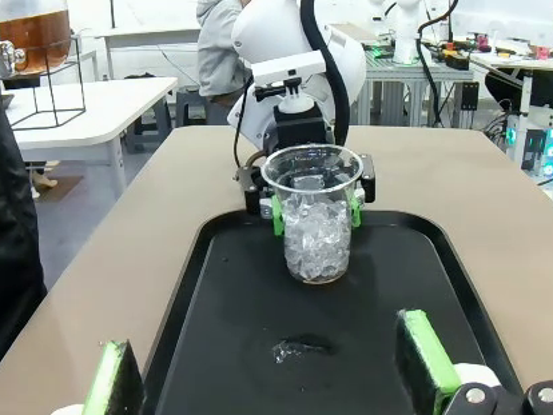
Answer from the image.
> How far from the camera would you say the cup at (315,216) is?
The estimated depth of the cup at (315,216) from the camera is 16.0 inches.
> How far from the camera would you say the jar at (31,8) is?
The estimated depth of the jar at (31,8) from the camera is 32.3 inches.
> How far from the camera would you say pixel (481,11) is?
The estimated depth of pixel (481,11) from the camera is 90.0 inches.
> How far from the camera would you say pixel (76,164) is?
The estimated depth of pixel (76,164) from the camera is 126.2 inches.
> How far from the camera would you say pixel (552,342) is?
The estimated depth of pixel (552,342) from the camera is 14.0 inches.
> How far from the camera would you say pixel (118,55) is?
The estimated depth of pixel (118,55) from the camera is 134.3 inches.
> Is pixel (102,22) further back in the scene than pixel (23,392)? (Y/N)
Y.
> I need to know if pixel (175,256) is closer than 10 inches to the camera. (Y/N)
N.
